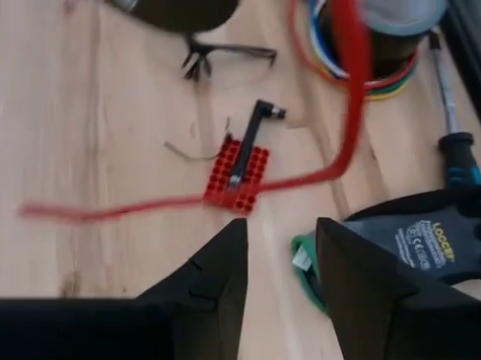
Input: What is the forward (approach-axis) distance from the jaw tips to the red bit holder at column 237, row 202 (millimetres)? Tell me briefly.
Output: The red bit holder at column 237, row 202: 170 mm.
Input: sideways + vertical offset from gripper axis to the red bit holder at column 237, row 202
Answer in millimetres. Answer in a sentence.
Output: You'd move 21 mm left and 65 mm down.
